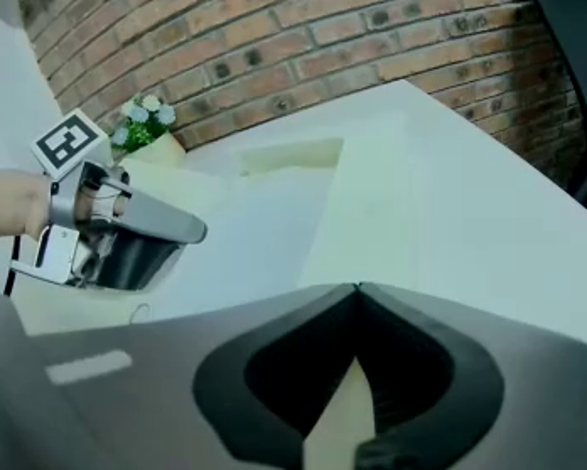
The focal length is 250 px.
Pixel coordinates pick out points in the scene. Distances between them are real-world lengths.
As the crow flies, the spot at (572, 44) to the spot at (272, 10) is 25.2 inches.
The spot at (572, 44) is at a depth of 8.1 inches.
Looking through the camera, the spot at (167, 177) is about 17.3 inches away.
